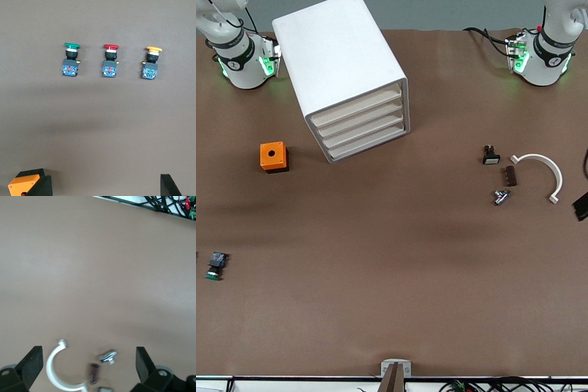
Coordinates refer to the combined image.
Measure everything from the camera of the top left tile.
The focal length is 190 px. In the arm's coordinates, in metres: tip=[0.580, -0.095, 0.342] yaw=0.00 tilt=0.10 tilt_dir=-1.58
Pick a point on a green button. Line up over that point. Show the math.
Green button: pixel (71, 58)
Spot straight below the gripper: (112, 105)
Gap right in the image ≈ -0.098 m
Gap up in the image ≈ 0.125 m
Image right, in the arm's axes = (cos(yaw), sin(yaw)) = (cos(0.00), sin(0.00)) = (1.000, 0.000)
Image up, in the arm's axes = (-sin(yaw), cos(yaw)) = (0.000, 1.000)
Move = gap right * image right + gap up * image up = -0.098 * (1.000, 0.000) + 0.125 * (0.000, 1.000) = (-0.098, 0.125) m
Goal = tip + move = (0.580, -0.095) + (-0.098, 0.125) = (0.482, 0.030) m
Distance to move = sqrt((-0.098)^2 + 0.125^2) = 0.159 m
Lined up to begin with (within 0.02 m)? 0.159 >= 0.02, so no
